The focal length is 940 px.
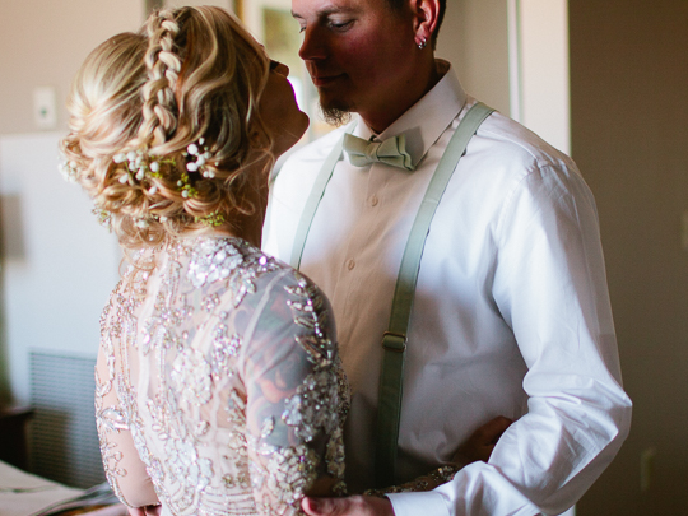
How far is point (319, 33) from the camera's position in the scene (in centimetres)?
149

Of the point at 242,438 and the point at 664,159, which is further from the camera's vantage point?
the point at 664,159

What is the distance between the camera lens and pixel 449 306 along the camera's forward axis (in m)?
1.38

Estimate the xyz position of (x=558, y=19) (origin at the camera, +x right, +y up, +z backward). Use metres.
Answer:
(0.61, 0.68, -2.65)

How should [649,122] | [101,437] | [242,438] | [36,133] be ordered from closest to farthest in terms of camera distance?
[242,438] → [101,437] → [649,122] → [36,133]

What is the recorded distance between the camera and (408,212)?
1453 millimetres

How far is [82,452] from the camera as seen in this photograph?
3.95 metres

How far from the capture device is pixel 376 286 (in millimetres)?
1422

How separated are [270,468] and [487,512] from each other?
0.95 ft

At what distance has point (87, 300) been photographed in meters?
3.92

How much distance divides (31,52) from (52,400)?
4.84 feet

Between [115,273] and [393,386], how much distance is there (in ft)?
8.80

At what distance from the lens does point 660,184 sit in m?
3.19

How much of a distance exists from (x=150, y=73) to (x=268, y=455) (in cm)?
45

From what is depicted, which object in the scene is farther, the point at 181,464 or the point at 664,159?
the point at 664,159

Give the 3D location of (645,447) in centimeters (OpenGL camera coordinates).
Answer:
(102, -64, -313)

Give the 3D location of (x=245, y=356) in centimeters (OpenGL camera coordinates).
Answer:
(-11, -11, -106)

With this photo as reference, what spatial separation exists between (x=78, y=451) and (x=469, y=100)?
9.69 ft

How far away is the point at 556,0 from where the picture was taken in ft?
8.70

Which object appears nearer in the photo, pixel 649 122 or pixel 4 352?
pixel 649 122

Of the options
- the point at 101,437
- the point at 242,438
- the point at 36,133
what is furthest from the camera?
the point at 36,133

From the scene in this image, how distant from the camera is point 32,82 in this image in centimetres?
403

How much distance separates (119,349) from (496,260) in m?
0.54
